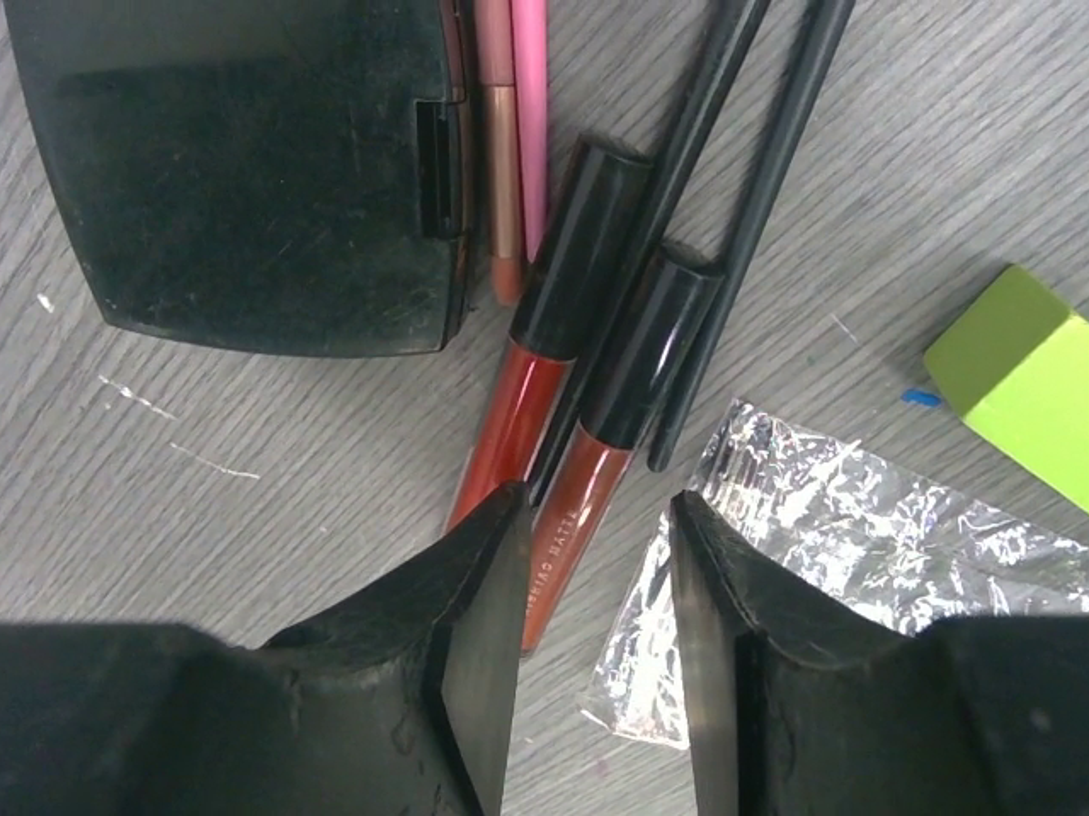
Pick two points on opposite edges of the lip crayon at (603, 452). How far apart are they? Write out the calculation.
Physical size ≈ 1.2 cm
Opposite edges: (572, 436), (627, 464)
Apparent size = √((627 − 572)² + (464 − 436)²) = 62 px
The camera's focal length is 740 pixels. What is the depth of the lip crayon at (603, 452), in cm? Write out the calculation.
Distance from the camera = focal length × physical size / apparent size = 740 × 1.2 / 62 = 14.3 cm
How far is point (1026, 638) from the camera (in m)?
0.034
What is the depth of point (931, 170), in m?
0.128
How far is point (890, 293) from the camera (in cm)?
13.9
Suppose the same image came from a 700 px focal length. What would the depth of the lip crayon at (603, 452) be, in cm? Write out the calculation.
Distance from the camera = focal length × physical size / apparent size = 700 × 1.2 / 62 = 13.5 cm
